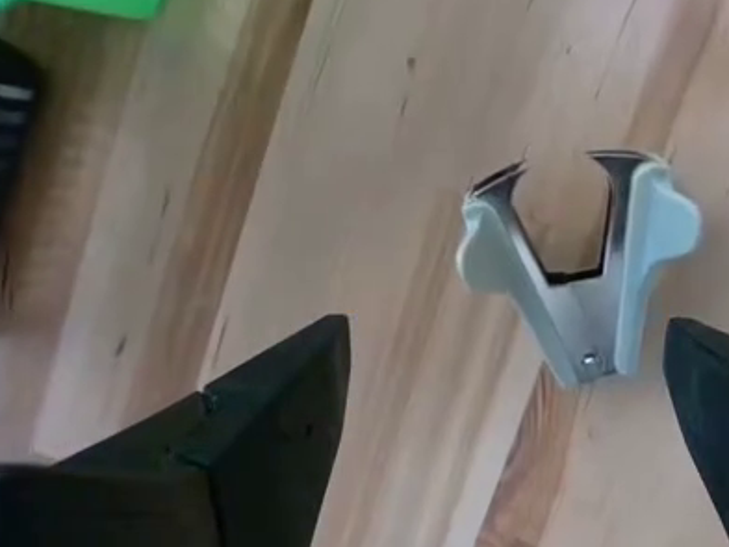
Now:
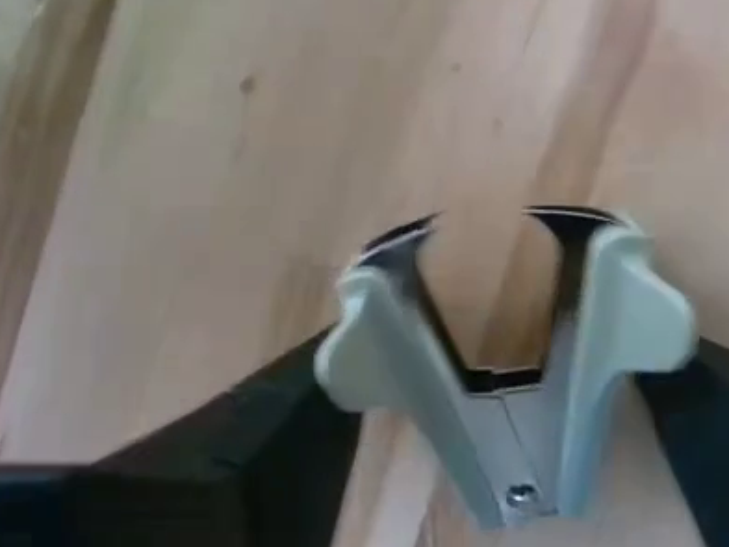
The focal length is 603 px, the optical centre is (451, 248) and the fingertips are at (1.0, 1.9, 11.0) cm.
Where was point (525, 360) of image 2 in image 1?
[589, 262]
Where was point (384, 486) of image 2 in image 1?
[506, 358]
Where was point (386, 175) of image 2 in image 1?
[511, 132]
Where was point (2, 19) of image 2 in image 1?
[226, 15]
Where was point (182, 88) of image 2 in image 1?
[361, 66]
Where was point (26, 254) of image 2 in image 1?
[243, 187]
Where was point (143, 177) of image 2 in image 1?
[331, 130]
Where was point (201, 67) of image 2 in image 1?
[375, 52]
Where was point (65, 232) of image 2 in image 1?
[272, 171]
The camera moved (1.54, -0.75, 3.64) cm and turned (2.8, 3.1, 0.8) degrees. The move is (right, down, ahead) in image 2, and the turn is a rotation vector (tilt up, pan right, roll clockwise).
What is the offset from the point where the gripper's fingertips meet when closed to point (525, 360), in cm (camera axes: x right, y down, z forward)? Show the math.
Same point in image 1: (589, 262)
Lens distortion: small
Without the rotation = (589, 262) rotated by (-2.8, -3.1, -0.8) degrees = (556, 290)
Parallax in y = 290 - 360 = -70 px
Pixels from centre = 290 - 248 = 42 px
Depth = (focal length * move down - pixels from centre * move ahead) / parallax = (603 * (-0.75) - 42 * 3.64) / (-70) = (-452.25 - 152.88) / (-70) = -605.13 / (-70) = 8.6 cm
Right of the camera = (x - centre x) * depth / focal length = (525 - 451) * 8.6 / 603 = 1.1 cm
Down from the camera = (y - centre y) * depth / focal length = (360 - 248) * 8.6 / 603 = 1.6 cm
Offset = (right, down, depth) - fingertips = (1.1, 1.6, 8.6) - (1.0, 1.9, 11.0) = (0.1, -0.3, -2.4) cm
Is that point where the fingertips would close? maybe
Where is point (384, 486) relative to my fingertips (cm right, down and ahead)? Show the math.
Same point in image 1: (506, 358)
Lens distortion: small
Without the rotation = (506, 358) rotated by (-2.8, -3.1, -0.8) degrees = (475, 388)
Parallax in y = 388 - 486 = -98 px
Pixels from centre = 388 - 248 = 140 px
Depth = (focal length * move down - pixels from centre * move ahead) / parallax = (603 * (-0.75) - 140 * 3.64) / (-98) = (-452.25 - 509.6) / (-98) = -961.85 / (-98) = 9.8 cm
Right of the camera = (x - centre x) * depth / focal length = (384 - 451) * 9.8 / 603 = -1.1 cm
Down from the camera = (y - centre y) * depth / focal length = (486 - 248) * 9.8 / 603 = 3.9 cm
Offset = (right, down, depth) - fingertips = (-1.1, 3.9, 9.8) - (1.0, 1.9, 11.0) = (-2.1, 2.0, -1.2) cm
Is that point where the fingertips would close? maybe
